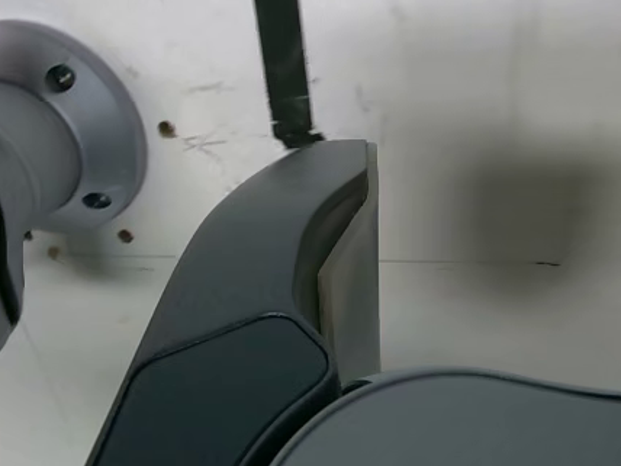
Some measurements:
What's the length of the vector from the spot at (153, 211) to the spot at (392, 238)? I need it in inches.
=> 5.1 in
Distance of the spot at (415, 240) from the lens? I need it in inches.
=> 11.5 in
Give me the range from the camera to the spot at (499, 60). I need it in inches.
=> 9.5 in
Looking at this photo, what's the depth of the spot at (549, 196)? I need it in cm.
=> 26.8 cm
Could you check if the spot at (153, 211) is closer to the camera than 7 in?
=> no
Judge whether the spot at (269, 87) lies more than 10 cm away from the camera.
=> yes
